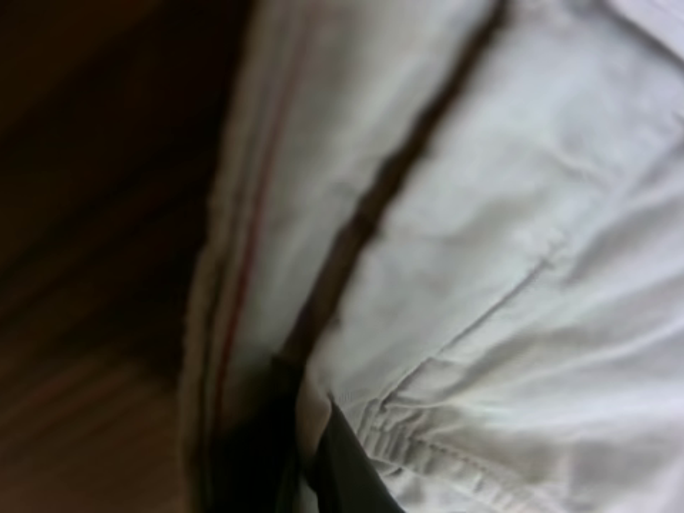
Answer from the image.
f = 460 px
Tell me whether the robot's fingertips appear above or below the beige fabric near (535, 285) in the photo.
Below.
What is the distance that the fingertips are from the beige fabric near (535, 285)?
0.063 meters.
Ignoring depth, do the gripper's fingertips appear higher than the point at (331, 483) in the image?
Yes.
